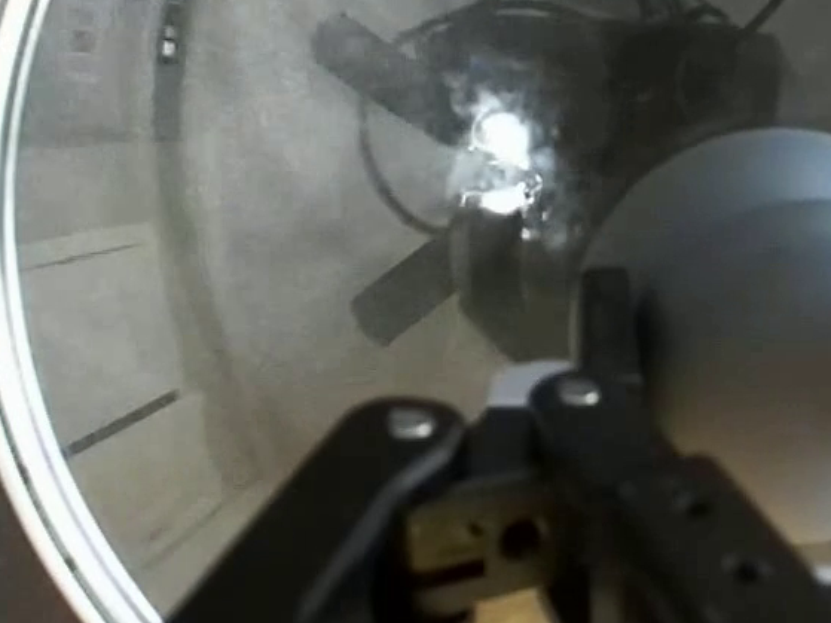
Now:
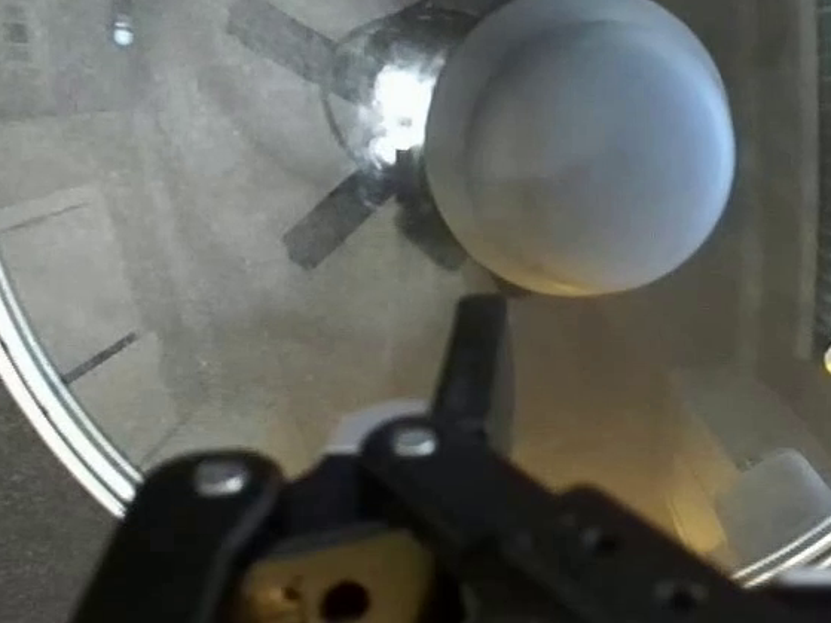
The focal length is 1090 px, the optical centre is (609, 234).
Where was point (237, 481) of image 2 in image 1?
on the gripper
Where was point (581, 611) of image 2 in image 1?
on the gripper
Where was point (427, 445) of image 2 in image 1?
on the gripper
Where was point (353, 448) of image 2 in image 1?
on the gripper
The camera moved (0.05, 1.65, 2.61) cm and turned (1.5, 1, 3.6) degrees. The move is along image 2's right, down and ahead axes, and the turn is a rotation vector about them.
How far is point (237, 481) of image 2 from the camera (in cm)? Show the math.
Same point in image 1: it moves with the camera, so can't triangulate
Depth ≈ 10.6 cm
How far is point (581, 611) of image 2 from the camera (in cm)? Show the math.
Same point in image 1: it moves with the camera, so can't triangulate
Depth ≈ 8.4 cm
